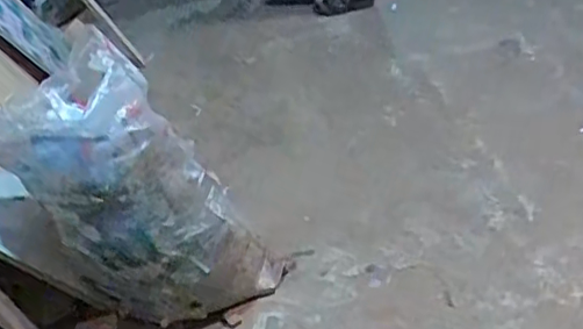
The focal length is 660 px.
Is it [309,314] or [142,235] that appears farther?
[309,314]

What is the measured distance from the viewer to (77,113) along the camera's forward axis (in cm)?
150.4

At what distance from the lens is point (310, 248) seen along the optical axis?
183.6 centimetres

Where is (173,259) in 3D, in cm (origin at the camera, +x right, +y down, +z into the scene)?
(-26.9, 21.7, 151.6)

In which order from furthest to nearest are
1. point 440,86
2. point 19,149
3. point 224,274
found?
1. point 440,86
2. point 224,274
3. point 19,149

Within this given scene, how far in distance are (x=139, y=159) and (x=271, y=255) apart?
50.5 centimetres

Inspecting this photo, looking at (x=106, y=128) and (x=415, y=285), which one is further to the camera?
(x=415, y=285)

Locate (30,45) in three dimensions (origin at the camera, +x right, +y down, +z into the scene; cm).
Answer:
(-96.2, -43.8, 244.6)

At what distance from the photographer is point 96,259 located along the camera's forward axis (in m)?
1.54

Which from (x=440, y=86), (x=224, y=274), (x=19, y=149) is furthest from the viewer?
(x=440, y=86)

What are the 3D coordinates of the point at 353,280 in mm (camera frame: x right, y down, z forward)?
(160, 298, 1701)

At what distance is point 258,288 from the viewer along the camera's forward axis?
1694 millimetres

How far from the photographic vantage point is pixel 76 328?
5.248ft

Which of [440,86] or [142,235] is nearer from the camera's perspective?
[142,235]

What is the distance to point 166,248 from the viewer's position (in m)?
1.51

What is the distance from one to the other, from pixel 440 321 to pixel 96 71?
1005 mm

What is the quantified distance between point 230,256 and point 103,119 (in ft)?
1.48

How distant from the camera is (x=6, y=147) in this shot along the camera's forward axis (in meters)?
1.44

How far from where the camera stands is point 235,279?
64.62 inches

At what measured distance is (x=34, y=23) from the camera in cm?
252.9

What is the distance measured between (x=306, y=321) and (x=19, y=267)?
0.68m

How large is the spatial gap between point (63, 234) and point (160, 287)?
0.25 meters

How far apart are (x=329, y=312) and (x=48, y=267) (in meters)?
0.73
